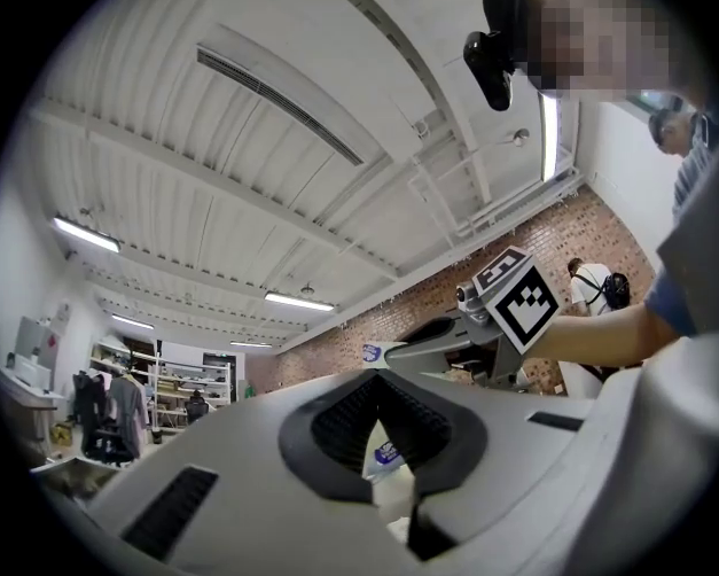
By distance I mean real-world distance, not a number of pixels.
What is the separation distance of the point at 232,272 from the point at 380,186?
2309 millimetres

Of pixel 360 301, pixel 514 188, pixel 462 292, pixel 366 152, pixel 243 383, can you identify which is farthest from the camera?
pixel 243 383

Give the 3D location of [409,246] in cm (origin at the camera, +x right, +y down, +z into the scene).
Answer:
(74.6, -62.2, 246.1)

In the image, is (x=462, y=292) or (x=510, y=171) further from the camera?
(x=510, y=171)

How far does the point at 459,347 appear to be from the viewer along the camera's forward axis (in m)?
0.143

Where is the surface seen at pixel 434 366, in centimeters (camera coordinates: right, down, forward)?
(7.7, 8.2, 16.2)

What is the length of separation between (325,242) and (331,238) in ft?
0.392

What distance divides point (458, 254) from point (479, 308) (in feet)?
8.312

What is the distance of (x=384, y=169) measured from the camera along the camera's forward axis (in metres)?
1.384

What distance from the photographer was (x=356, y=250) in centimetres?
224.6

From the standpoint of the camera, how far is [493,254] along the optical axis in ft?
6.361

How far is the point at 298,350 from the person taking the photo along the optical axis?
4.024 metres

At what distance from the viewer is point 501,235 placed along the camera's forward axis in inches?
74.87

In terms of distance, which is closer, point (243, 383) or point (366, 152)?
point (366, 152)

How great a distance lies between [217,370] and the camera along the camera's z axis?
357.1cm

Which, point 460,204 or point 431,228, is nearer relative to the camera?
point 460,204

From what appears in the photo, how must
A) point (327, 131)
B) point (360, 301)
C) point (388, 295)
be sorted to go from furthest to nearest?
1. point (360, 301)
2. point (388, 295)
3. point (327, 131)

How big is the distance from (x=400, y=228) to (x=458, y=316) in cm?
214.6

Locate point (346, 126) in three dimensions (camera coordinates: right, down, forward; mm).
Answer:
(-86, -1013, 849)

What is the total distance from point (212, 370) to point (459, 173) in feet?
20.503

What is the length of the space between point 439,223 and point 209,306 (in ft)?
13.833

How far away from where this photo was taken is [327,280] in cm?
281.6

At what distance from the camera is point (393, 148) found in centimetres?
98.6
